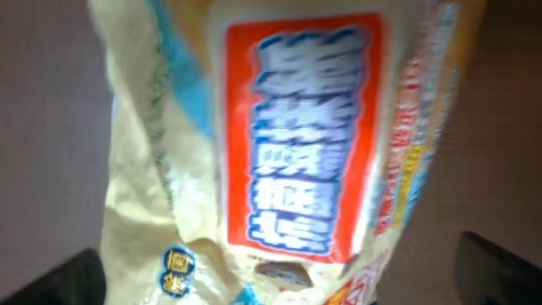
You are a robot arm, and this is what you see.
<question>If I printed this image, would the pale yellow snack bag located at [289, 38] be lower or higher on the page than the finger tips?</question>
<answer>Higher</answer>
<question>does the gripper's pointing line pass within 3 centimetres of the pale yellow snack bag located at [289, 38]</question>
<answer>No</answer>
